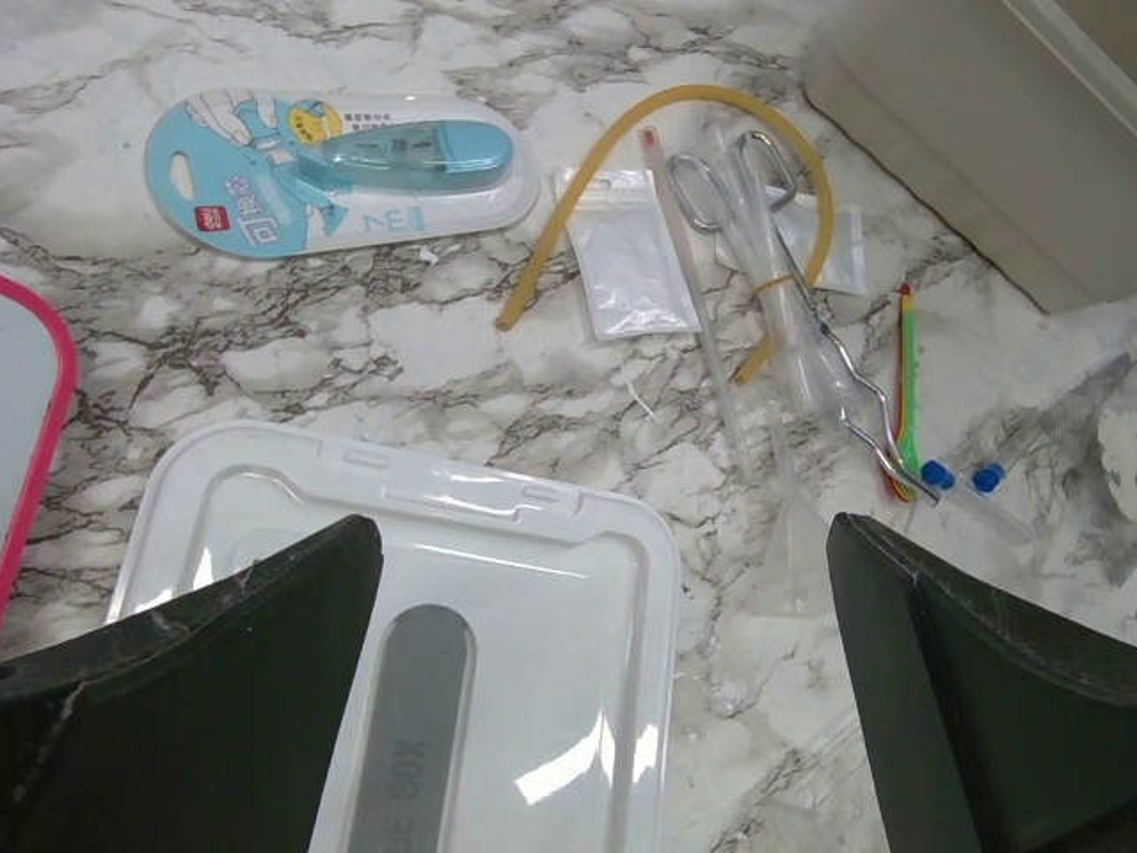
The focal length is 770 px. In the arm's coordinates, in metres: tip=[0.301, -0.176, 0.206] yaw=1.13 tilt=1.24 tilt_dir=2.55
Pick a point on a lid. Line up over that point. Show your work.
Lid: at (503, 727)
Spot straight below the gripper: (442, 620)
Gap right in the image: about 0.028 m
Gap up in the image: about -0.039 m
Image right, in the arm's axes = (cos(yaw), sin(yaw)) = (cos(1.13), sin(1.13)) = (0.427, 0.904)
Image up, in the arm's axes = (-sin(yaw), cos(yaw)) = (-0.904, 0.427)
Move = gap right * image right + gap up * image up = 0.028 * (0.427, 0.904) + (-0.039) * (-0.904, 0.427) = (0.047, 0.009) m
New position = tip + move = (0.301, -0.176) + (0.047, 0.009) = (0.348, -0.167) m
Length of the move = sqrt(0.047^2 + 0.009^2) = 0.048 m
Already lined up (within 0.02 m)? 0.048 >= 0.02, so no
